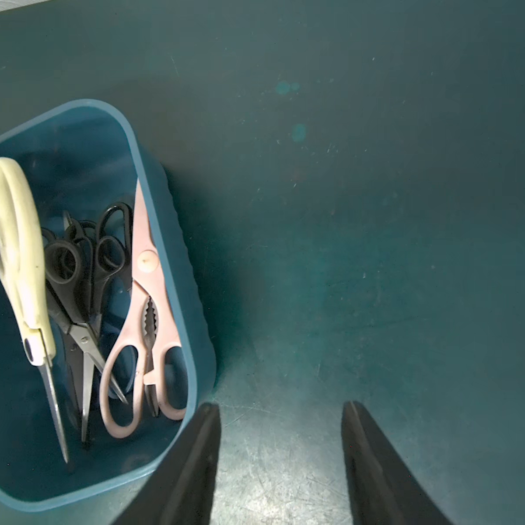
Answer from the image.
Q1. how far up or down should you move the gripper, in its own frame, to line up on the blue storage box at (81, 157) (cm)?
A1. Go 4.7 centimetres up.

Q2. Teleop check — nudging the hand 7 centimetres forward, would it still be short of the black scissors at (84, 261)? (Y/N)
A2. Y

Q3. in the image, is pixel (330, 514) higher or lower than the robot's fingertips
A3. Pixel (330, 514) is lower in the image.

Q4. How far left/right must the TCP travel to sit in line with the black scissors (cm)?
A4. 15.2 centimetres to the left, more or less.

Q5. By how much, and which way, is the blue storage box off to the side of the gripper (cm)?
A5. Looks like 16.7 centimetres to the left.

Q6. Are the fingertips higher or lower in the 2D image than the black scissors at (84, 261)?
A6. In the 2D image, the fingertips appear lower than the black scissors at (84, 261).

